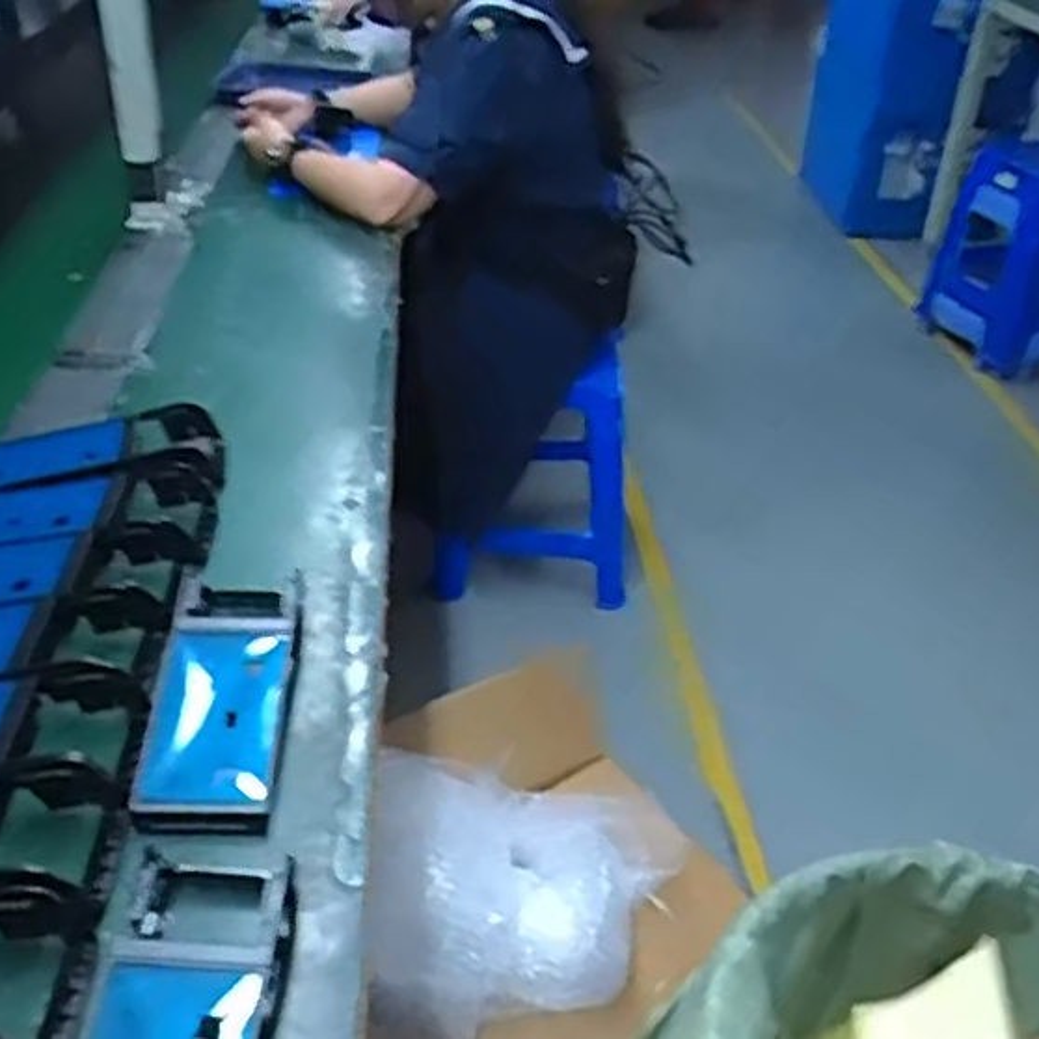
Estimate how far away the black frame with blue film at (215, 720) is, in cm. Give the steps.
Edges: (236, 589), (197, 832)
Actual size ≈ 15.7 cm
Apparent size = sqrt((236 - 197)^2 + (832 - 589)^2) = 246 px
Focal length ≈ 1090 px
Distance from the camera = focal length * actual size / apparent size = 1090 * 15.7 / 246 = 69.6 cm
